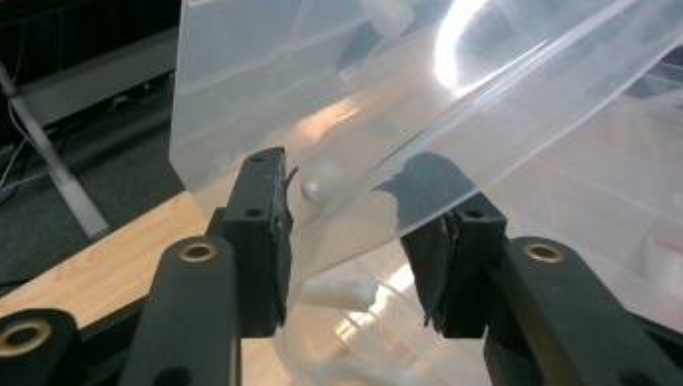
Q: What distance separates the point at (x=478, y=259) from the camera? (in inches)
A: 3.3 in
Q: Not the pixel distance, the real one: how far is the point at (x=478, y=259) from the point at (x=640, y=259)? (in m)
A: 0.344 m
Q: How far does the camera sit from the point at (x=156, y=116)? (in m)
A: 1.857 m
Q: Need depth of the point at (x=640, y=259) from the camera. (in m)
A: 0.354 m
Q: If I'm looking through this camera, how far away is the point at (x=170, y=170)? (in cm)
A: 157.4 cm
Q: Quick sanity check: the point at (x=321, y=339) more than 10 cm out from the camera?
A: yep
